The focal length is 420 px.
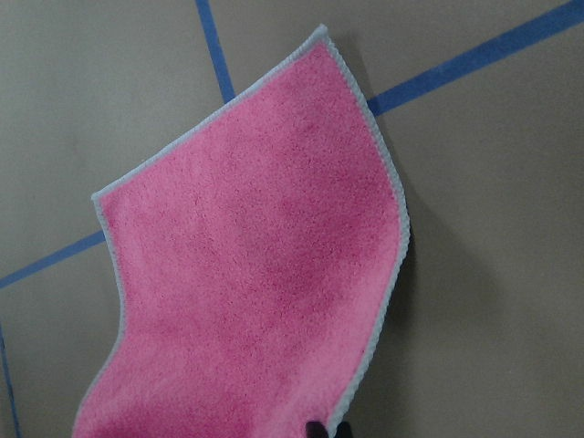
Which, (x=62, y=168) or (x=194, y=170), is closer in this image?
(x=194, y=170)

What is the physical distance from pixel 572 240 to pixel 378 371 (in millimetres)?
113

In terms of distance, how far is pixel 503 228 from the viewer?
0.625ft

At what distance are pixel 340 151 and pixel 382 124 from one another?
2.7 centimetres

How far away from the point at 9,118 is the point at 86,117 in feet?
0.46

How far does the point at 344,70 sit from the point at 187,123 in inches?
4.88

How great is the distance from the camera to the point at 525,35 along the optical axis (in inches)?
7.17

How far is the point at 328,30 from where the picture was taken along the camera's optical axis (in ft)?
0.77

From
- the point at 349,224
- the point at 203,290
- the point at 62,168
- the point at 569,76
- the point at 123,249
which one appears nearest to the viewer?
the point at 569,76

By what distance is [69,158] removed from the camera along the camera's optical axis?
0.38 meters

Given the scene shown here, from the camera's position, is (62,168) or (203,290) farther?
(62,168)

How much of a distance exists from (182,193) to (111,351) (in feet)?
0.51

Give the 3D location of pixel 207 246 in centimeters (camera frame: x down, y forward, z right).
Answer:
(2.0, 28.9, -5.8)

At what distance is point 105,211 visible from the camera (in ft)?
1.16

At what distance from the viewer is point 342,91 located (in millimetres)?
230

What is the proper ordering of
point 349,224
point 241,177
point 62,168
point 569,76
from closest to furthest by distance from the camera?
point 569,76
point 349,224
point 241,177
point 62,168

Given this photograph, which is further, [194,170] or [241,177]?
[194,170]

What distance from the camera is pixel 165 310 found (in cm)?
31.5

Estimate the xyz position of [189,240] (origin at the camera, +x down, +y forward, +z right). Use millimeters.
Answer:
(16, 299, -73)

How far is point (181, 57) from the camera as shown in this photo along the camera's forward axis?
29.7 cm

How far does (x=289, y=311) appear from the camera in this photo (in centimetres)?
25.2

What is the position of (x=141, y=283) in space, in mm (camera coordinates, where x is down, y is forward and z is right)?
(52, 330, -118)

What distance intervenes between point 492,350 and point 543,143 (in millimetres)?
96
